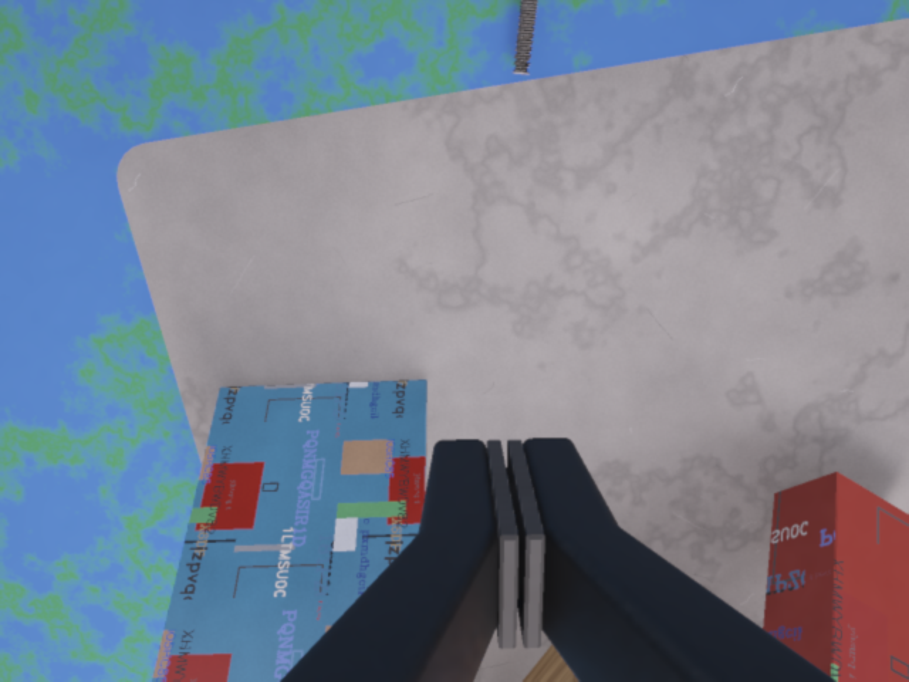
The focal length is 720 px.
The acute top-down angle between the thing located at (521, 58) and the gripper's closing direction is 84 degrees.
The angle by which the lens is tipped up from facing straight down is 19 degrees.
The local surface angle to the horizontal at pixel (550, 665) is 90 degrees.
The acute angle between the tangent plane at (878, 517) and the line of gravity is 38 degrees.
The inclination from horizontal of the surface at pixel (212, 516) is 57 degrees.
